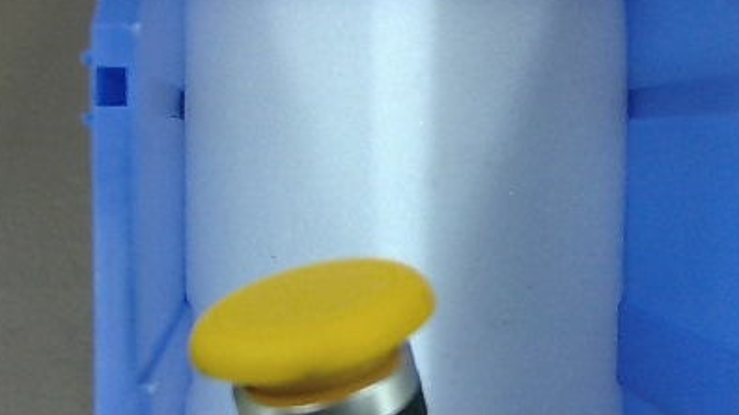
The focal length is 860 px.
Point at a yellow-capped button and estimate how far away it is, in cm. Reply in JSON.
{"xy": [310, 331], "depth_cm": 13.9}
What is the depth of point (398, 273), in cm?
15.2
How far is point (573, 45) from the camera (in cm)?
33.8
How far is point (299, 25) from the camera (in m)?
0.335
